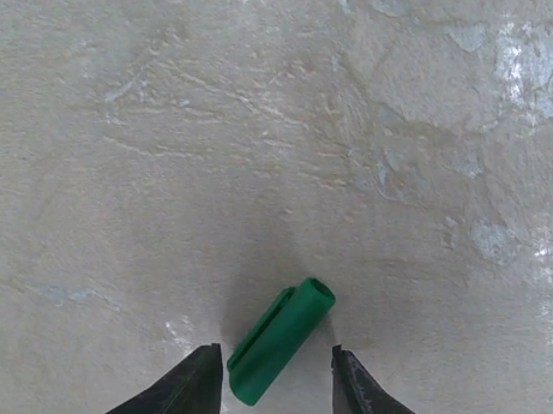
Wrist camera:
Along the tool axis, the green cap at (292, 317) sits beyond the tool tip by 0.01 m.
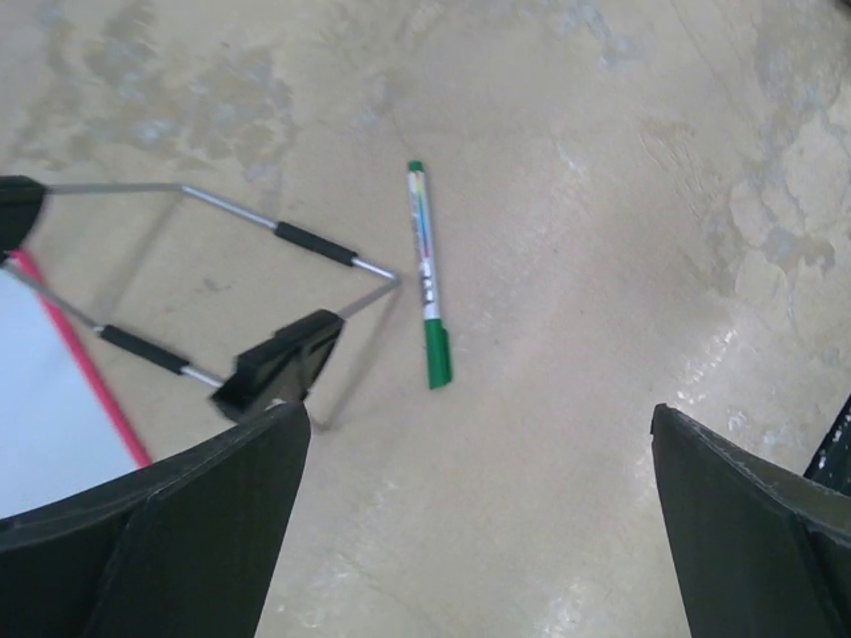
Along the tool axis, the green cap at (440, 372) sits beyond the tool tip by 0.13 m.
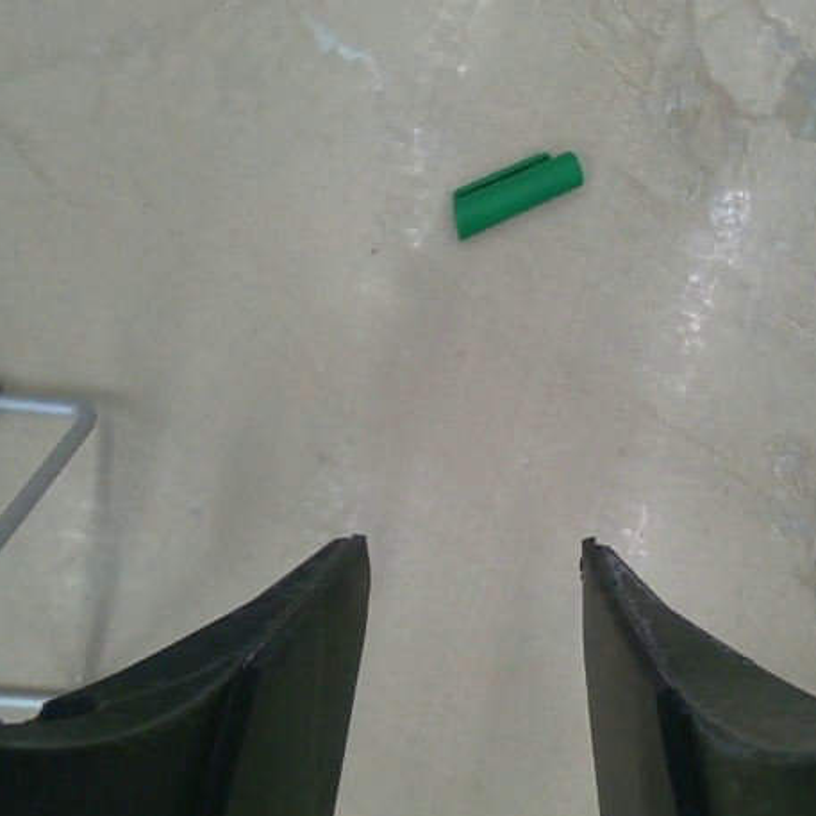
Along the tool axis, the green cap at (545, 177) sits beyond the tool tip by 0.13 m.
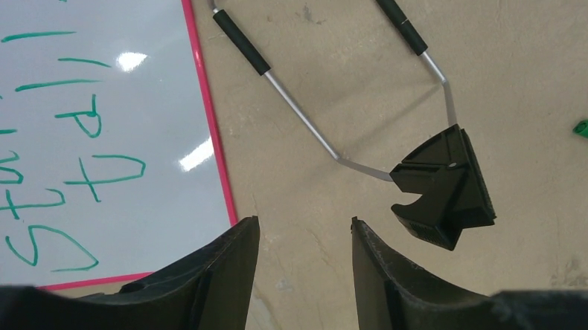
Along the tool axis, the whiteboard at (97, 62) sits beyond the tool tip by 0.14 m.
